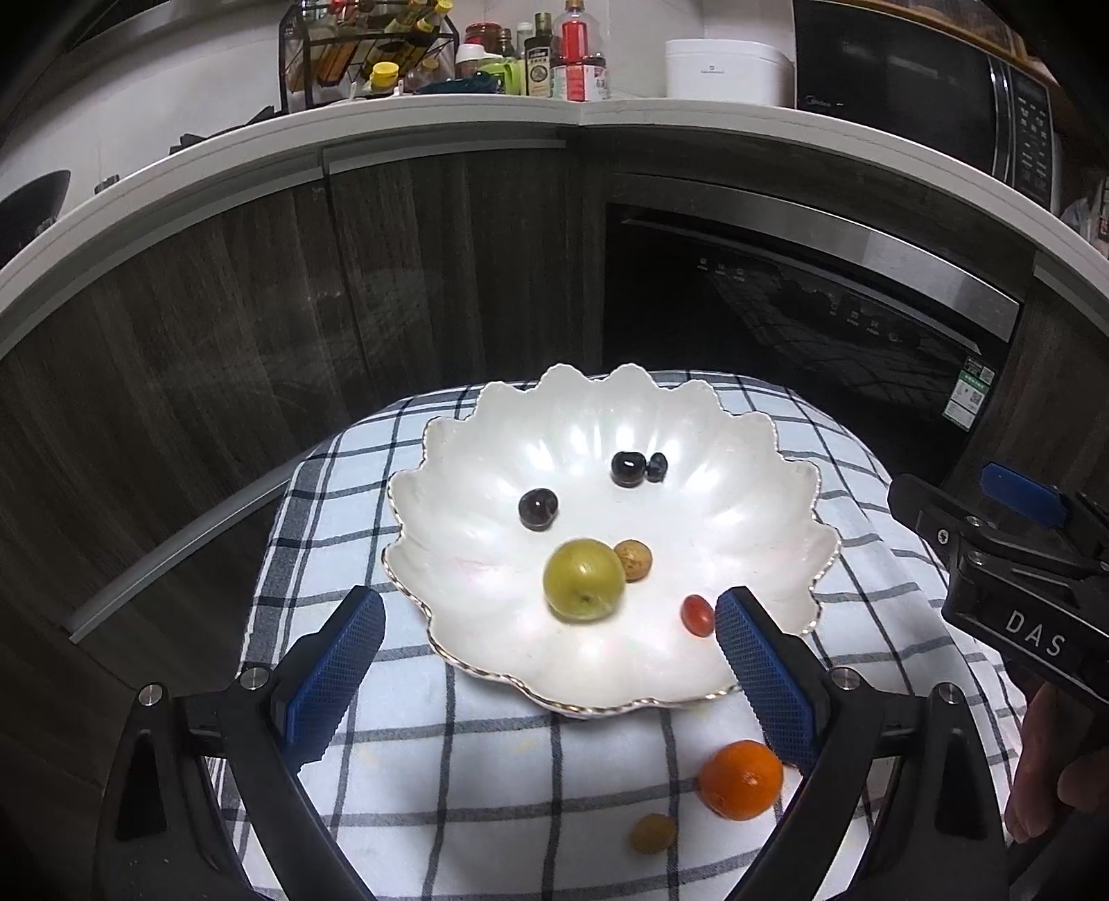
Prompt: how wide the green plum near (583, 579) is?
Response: 4.7 cm.

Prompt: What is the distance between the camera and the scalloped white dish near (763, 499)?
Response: 28.9 cm.

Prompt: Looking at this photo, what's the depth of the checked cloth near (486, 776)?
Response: 18.5 cm.

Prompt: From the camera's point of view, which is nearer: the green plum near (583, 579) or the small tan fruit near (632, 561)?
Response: The green plum.

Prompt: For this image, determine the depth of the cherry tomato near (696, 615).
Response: 23.6 cm.

